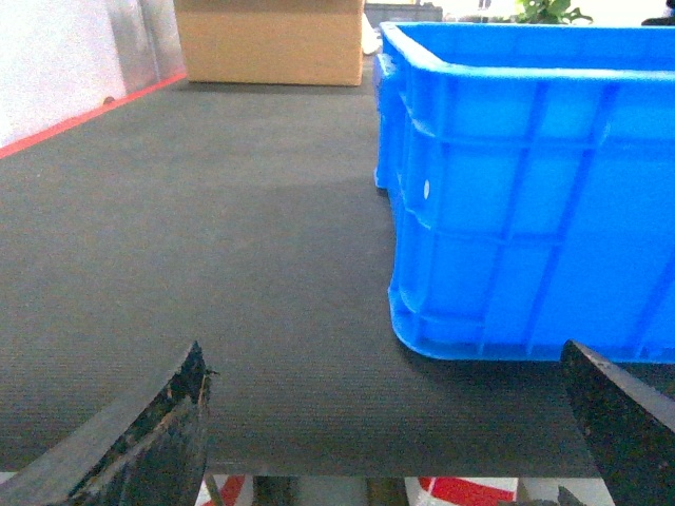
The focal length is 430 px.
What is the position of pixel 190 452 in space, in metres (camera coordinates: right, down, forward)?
(-0.032, 0.039, 0.087)

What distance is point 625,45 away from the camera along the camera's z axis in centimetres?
46.6

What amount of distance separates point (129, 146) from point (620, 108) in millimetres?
669

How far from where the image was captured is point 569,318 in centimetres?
25.2

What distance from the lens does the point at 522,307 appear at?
0.813 feet

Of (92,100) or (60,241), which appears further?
(92,100)

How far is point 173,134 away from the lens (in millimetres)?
717

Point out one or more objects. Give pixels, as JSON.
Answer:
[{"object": "cardboard box", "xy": [272, 43]}]

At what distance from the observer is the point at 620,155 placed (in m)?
0.196

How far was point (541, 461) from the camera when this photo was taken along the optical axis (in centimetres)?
23.7

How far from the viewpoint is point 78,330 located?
0.296m

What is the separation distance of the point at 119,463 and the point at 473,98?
0.181 meters

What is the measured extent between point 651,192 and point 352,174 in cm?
38.8

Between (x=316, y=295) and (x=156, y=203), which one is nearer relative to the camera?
(x=316, y=295)

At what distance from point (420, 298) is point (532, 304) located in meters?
0.064

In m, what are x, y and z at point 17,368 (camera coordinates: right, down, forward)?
(-0.209, 0.068, 0.269)

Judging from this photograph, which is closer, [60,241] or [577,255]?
[577,255]

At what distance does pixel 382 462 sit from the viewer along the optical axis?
9.51 inches
